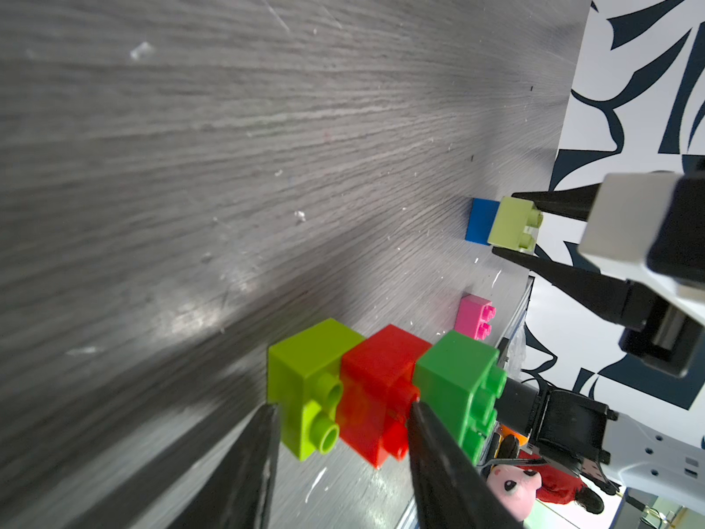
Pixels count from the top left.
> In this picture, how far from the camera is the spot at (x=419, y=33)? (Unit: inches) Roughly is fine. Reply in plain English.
Relative to the camera, the spot at (x=419, y=33) sits at a depth of 5 in.
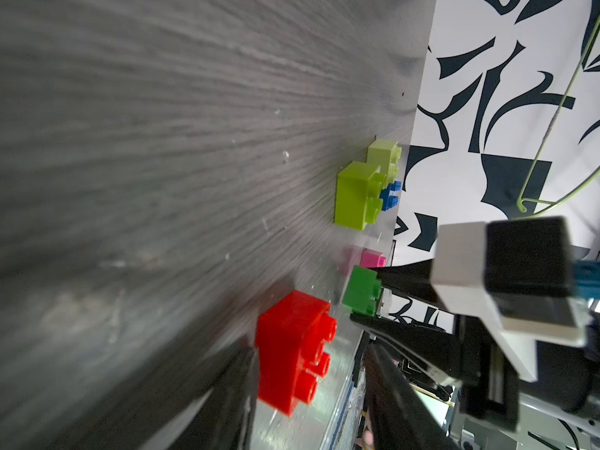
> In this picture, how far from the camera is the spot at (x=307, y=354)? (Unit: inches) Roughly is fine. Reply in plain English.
Relative to the camera, the spot at (x=307, y=354) sits at a depth of 4 in.
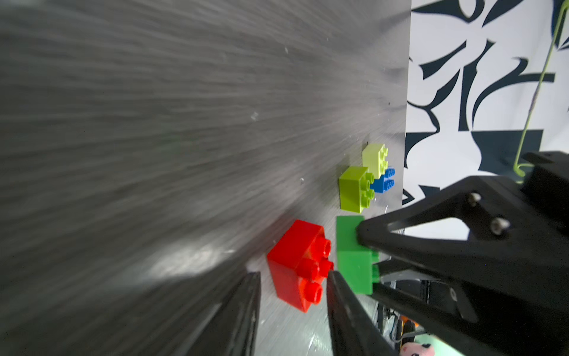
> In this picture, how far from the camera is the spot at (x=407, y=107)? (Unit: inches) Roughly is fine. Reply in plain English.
Relative to the camera, the spot at (x=407, y=107) sits at a depth of 24 in.
